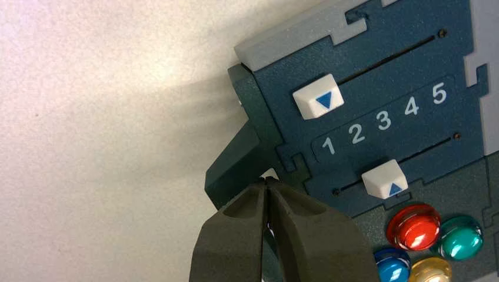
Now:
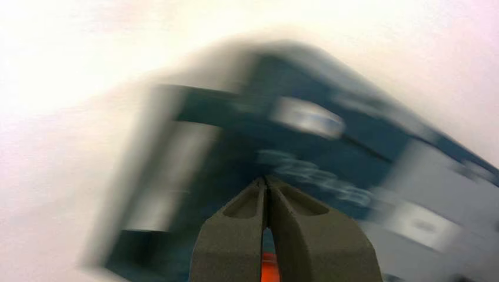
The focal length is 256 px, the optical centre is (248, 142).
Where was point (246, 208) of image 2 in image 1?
on the gripper
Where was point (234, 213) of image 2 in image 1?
on the gripper
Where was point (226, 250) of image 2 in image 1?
on the gripper
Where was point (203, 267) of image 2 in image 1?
on the gripper
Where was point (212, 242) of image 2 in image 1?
on the gripper
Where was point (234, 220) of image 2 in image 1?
on the gripper
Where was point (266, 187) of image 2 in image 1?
on the gripper
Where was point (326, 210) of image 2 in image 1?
on the gripper
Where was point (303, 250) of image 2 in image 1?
on the gripper
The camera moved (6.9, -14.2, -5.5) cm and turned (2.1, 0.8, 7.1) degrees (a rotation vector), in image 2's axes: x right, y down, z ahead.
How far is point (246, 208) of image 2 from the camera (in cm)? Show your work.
In image 1: it moves with the camera, so can't triangulate
Estimated depth ≈ 9.5 cm
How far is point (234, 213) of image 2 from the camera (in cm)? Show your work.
In image 1: it moves with the camera, so can't triangulate
Estimated depth ≈ 9.1 cm
